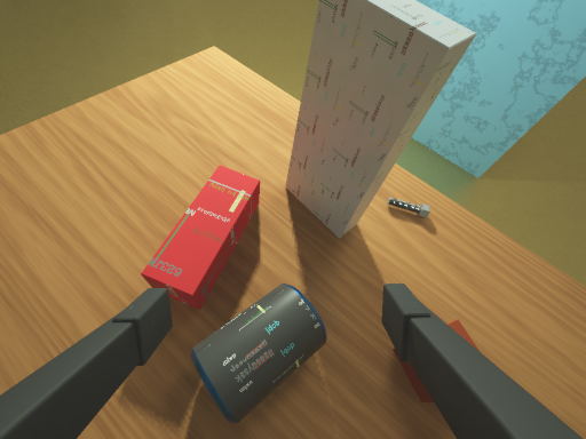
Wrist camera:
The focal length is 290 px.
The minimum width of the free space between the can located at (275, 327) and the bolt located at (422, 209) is 21.1 cm.
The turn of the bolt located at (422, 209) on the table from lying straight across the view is 16°.
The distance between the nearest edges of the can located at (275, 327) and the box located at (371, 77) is 11.4 cm.
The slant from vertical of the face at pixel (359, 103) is 0°.
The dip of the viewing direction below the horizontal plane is 57°.
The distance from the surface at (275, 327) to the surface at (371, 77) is 22.4 cm.
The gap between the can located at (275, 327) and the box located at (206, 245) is 3.8 cm.
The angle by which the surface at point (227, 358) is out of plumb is 80°.
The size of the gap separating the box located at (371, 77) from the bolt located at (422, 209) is 5.9 cm.
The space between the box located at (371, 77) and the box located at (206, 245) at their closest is 5.1 cm.
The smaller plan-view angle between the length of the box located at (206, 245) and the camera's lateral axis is 69°.
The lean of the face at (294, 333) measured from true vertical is 70°.
